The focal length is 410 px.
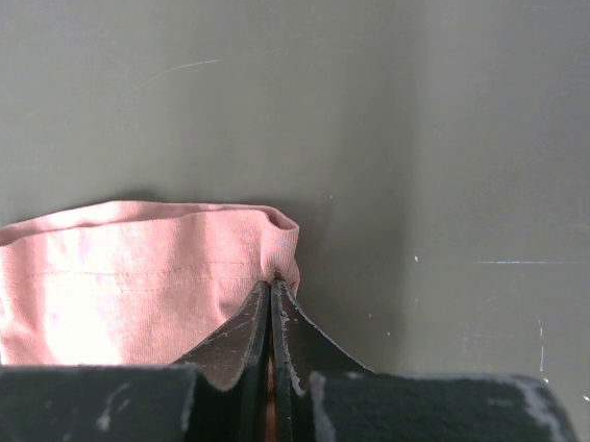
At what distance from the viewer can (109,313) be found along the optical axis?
0.546 ft

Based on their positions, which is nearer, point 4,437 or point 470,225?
point 4,437

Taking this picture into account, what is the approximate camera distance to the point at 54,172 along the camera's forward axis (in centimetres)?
17.0

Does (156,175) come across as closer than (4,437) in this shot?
No

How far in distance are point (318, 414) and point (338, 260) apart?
0.363ft

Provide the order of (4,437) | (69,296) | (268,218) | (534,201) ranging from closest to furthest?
(4,437) → (534,201) → (268,218) → (69,296)

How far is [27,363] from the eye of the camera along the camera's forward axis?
179 millimetres

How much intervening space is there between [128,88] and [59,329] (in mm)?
110

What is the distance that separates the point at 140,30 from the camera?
5.88 inches

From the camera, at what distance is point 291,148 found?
141 mm

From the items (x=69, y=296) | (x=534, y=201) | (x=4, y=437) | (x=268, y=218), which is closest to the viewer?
(x=4, y=437)

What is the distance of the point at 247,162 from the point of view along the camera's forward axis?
146mm

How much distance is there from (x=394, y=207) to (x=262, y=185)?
0.152ft

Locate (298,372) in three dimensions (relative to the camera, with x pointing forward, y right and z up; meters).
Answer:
(0.070, 0.001, -0.026)

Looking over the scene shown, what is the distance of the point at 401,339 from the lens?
140 mm

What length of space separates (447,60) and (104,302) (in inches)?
6.13

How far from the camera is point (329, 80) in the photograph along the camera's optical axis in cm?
13.4

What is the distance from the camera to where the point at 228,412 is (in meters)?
0.04

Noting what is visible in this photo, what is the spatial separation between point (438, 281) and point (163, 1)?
0.14m

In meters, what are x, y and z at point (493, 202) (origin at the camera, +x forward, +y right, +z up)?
(0.126, 0.061, 0.006)

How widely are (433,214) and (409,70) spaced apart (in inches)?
1.77

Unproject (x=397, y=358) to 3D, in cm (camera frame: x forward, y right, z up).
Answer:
(14.2, 3.6, -4.8)
